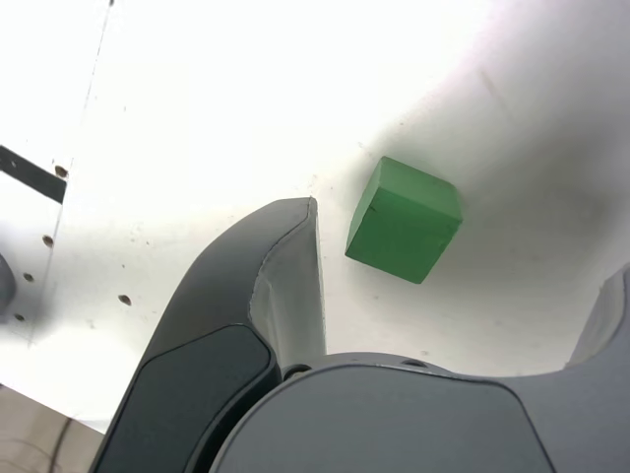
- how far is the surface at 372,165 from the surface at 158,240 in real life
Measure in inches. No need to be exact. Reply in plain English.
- Taking depth into account, the surface at 158,240 and the surface at 372,165 are 6 inches apart.
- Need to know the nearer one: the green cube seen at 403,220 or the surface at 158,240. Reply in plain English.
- Of the green cube seen at 403,220 and the surface at 158,240, nearest the camera position is the green cube seen at 403,220.
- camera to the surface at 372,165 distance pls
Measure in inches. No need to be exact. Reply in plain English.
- In camera coordinates, the surface at 372,165 has a depth of 8 inches.
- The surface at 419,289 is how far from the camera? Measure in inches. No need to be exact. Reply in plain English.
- Seen from the camera, the surface at 419,289 lies at a depth of 9 inches.
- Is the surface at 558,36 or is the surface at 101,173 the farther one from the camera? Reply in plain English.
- Given the surface at 558,36 and the surface at 101,173, the farther one from the lens is the surface at 101,173.
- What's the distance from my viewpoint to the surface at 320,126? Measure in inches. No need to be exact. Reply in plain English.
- The surface at 320,126 is at a depth of 8 inches.
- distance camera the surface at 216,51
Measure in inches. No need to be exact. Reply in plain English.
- Along the camera's viewing axis, the surface at 216,51 is 7 inches out.
